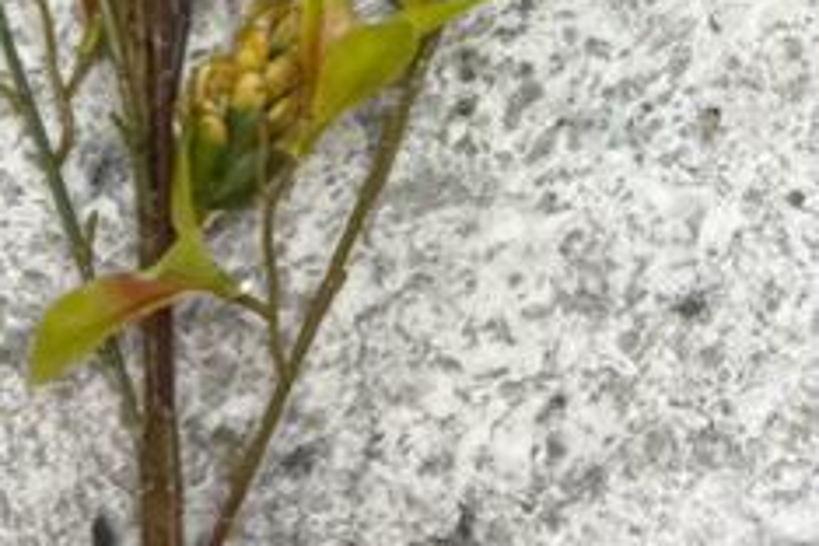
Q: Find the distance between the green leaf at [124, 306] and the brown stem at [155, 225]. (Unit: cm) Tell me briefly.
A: Roughly 4.7 centimeters in a straight line.
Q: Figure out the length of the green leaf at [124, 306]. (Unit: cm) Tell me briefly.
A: close to 3.8 centimeters
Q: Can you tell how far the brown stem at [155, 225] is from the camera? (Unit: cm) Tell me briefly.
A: About 79.1 centimeters from the camera.
